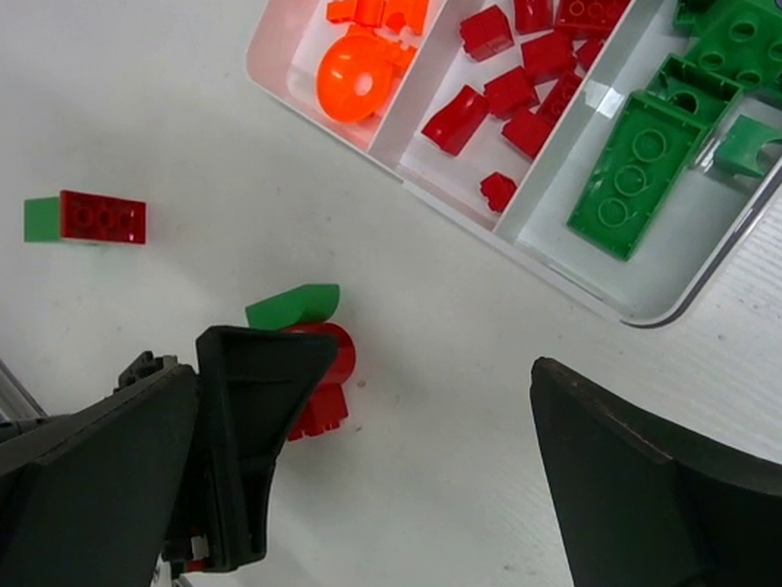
Query: Would the centre of the photo get closer to the green brick @ <766, 19> if the green brick @ <766, 19> were nudged slightly leftward?
Result: yes
Query: Coming at the green brick @ <766, 19> from the side nearest the gripper: is that from the right or left in the image?
Result: left
Query: Reading the photo left to right like a line of English text, do you come to the white tray @ <710, 210> after or before the photo's centre?
Result: after
